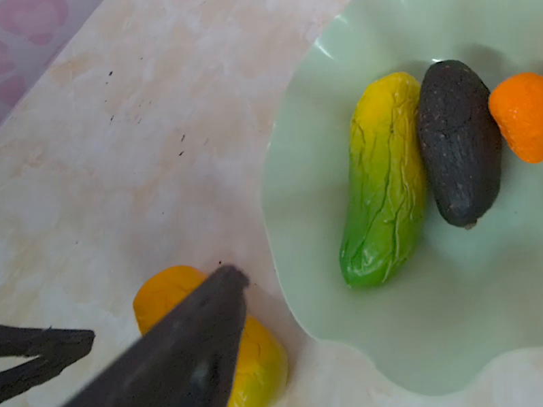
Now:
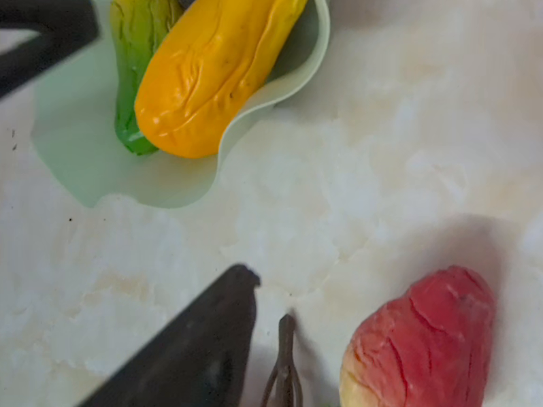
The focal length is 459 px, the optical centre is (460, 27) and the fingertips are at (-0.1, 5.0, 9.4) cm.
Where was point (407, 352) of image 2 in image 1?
out of view
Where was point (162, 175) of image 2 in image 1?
[386, 340]
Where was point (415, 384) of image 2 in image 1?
out of view
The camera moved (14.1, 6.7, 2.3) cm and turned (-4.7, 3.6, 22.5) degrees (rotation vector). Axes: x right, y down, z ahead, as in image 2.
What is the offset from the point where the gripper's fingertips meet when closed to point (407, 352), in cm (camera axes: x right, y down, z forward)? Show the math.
Same point in image 1: out of view, so can't triangulate
Depth by eye ≈ 15.7 cm
Right of the camera ≈ -1.8 cm
Down from the camera ≈ 10.4 cm
Offset = (right, down, depth) − fingertips = (-1.8, 10.4, 15.7) − (-0.1, 5.0, 9.4) = (-1.7, 5.4, 6.3) cm
Would the fingertips close on that exact spot? no
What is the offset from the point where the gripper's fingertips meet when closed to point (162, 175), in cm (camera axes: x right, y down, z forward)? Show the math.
Same point in image 1: (386, 340)
Lens distortion: small
With the camera's turn undone = (386, 340) rotated by (4.7, -3.6, -22.5) degrees = (474, 299)
Parallax in x = 474 − 162 = 312 px
Pixels from centre = 474 − 460 = 14 px
Depth = (focal length × move right − pixels from centre × move ahead) / parallax = (459 × 14.1 − 14 × 2.3) / 312 = (6471.9 − 32.2) / 312 = 6439.7 / 312 = 20.6 cm
Right of the camera ≈ -13.4 cm
Down from the camera ≈ 6.3 cm
Offset = (right, down, depth) − fingertips = (-13.4, 6.3, 20.6) − (-0.1, 5.0, 9.4) = (-13.3, 1.3, 11.2) cm
Would the fingertips close on that exact spot? no
